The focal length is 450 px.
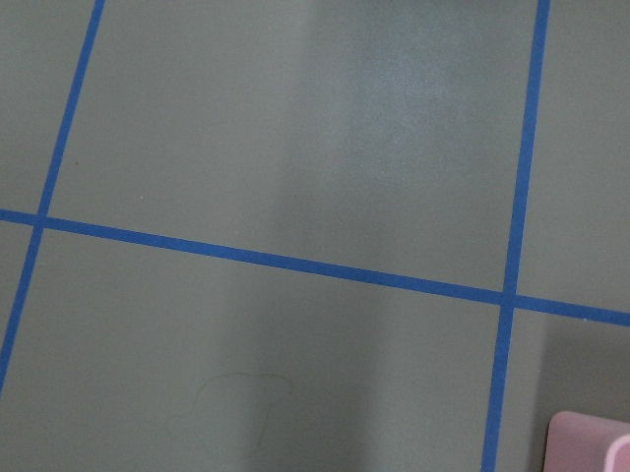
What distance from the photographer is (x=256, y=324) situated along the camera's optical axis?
368mm

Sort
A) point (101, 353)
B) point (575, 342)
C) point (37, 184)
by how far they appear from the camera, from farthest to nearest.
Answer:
point (37, 184), point (101, 353), point (575, 342)

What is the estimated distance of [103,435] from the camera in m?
0.367

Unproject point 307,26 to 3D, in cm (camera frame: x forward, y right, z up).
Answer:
(40.3, -0.8, 18.5)

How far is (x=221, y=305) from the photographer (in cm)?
37.3

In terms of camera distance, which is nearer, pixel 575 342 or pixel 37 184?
pixel 575 342

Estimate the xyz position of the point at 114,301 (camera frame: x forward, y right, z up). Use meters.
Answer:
(0.384, -0.170, -0.056)

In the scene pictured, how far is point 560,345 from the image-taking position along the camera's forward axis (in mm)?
341

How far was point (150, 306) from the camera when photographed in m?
0.379

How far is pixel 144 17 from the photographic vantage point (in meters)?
0.423

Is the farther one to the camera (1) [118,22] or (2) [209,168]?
(1) [118,22]

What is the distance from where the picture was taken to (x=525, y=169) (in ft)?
1.193

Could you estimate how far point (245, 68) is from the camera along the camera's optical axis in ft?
1.325

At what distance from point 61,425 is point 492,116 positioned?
43.5 cm

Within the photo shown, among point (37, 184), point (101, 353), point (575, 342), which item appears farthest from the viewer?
point (37, 184)

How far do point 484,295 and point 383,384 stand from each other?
105 mm

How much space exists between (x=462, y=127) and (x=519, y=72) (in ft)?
0.218

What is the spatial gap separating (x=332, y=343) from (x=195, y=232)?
14.7cm

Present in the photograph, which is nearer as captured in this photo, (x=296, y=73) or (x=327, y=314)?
(x=327, y=314)

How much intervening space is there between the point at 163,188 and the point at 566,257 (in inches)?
13.10

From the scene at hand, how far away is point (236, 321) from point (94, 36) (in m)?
0.299

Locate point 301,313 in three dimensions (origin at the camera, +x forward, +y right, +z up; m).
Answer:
(0.366, -0.012, -0.063)

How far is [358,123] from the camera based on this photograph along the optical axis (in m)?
0.384
